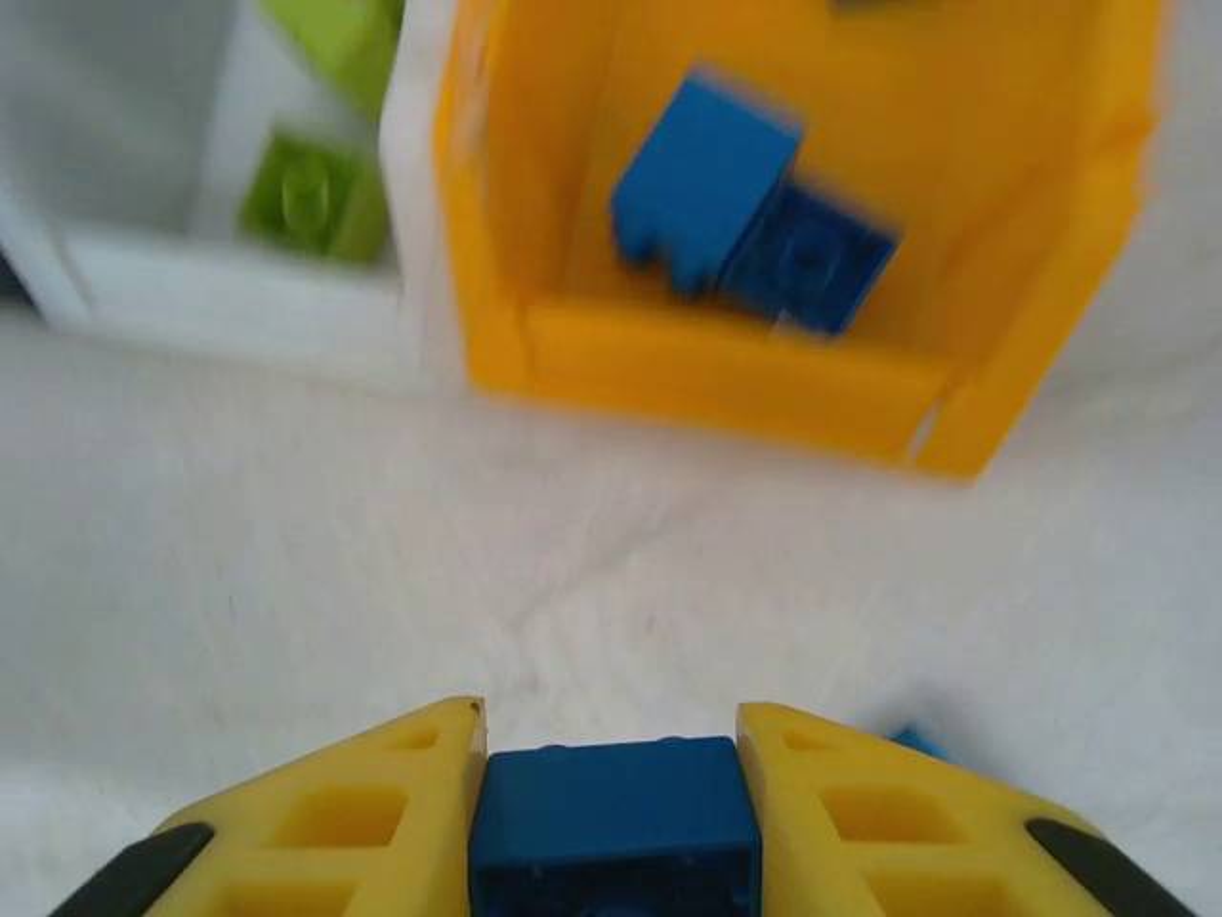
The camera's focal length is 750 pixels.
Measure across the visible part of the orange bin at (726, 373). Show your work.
True span ≈ 12.1 cm
Edge pixels: (449, 239), (1125, 239)
Apparent span = 1125 - 449 = 676 px
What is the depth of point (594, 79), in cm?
20.1
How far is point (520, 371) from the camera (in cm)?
17.3
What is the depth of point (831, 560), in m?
0.198
